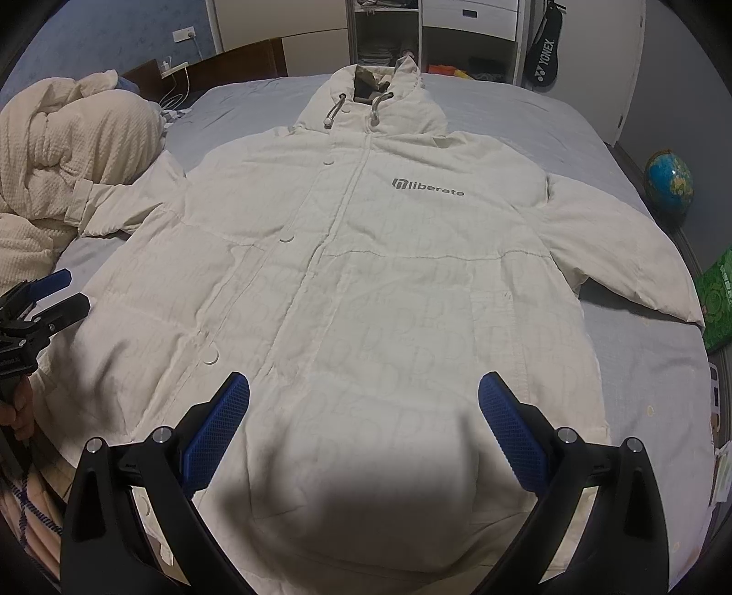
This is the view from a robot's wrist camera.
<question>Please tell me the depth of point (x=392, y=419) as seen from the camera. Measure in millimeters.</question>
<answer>151 millimeters.</answer>
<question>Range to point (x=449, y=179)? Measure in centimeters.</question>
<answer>31.1 centimeters.</answer>
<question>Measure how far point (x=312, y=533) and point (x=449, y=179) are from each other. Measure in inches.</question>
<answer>14.3 inches.</answer>
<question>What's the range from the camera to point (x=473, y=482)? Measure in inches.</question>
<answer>4.8 inches.</answer>
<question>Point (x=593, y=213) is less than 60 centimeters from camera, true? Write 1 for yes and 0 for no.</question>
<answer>1</answer>
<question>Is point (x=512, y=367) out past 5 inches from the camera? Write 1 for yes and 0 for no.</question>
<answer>1</answer>
